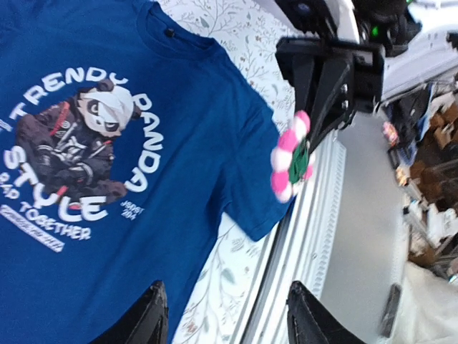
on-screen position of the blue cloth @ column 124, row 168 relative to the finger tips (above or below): above
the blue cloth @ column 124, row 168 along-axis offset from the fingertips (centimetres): 20.8
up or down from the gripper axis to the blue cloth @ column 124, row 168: down
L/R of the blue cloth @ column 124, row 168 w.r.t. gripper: left
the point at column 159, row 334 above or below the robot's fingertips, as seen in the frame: below
